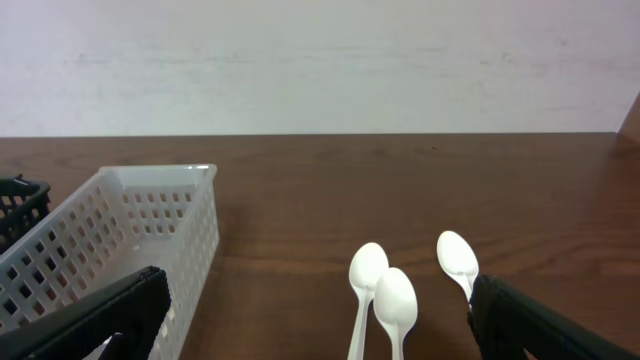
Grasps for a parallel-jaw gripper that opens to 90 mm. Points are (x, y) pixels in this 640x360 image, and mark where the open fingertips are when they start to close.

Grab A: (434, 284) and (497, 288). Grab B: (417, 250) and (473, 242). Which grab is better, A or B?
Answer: B

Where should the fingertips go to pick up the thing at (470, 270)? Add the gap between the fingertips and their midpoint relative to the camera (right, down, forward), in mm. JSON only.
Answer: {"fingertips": [[426, 256], [481, 256]], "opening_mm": 57, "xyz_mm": [142, 81, 336]}

